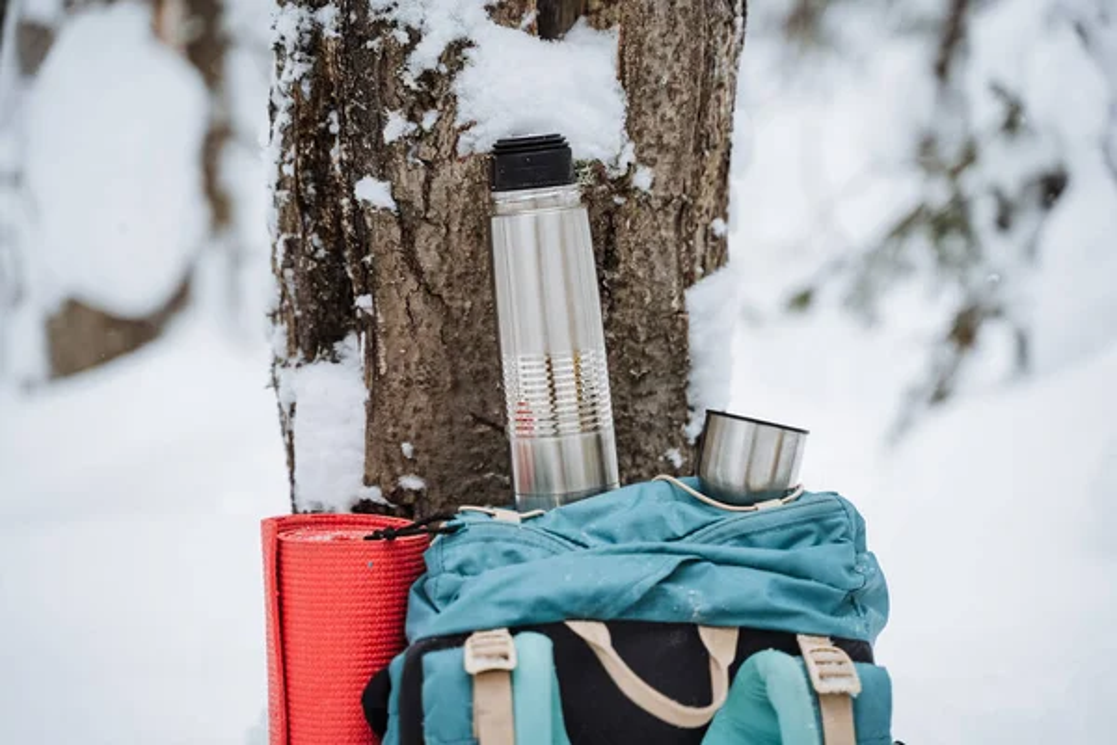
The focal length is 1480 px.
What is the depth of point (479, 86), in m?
1.22
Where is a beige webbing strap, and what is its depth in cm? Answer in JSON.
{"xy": [652, 697], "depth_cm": 101.7}
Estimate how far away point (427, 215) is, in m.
1.24
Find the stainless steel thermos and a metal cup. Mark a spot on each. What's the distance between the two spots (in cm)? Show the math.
Stainless steel thermos: pixel (550, 328), depth ≈ 116.2 cm
Metal cup: pixel (749, 459), depth ≈ 113.2 cm
Difference in the image plane ≈ 18.2 cm
Depth difference = 116.2 − 113.2 = 3.0 cm
Straight-line distance = √(difference in the image plane² + depth difference²) = √(18.2² + 3.0²) = 18.4 cm
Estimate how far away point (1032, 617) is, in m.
1.59
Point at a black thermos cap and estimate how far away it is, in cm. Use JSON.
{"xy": [531, 162], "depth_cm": 113.8}
